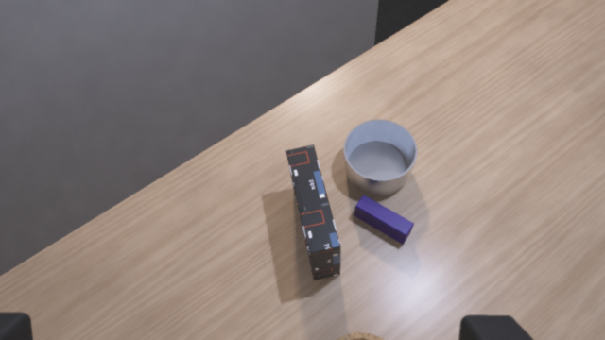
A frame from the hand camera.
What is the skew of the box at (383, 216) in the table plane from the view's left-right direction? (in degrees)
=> 35°.
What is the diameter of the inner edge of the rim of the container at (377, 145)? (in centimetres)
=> 6.8 cm.
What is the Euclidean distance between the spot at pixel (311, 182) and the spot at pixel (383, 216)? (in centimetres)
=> 8.5 cm.
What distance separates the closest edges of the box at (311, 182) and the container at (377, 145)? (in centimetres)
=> 3.0 cm.
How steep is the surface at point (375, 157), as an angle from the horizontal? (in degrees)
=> 0°.
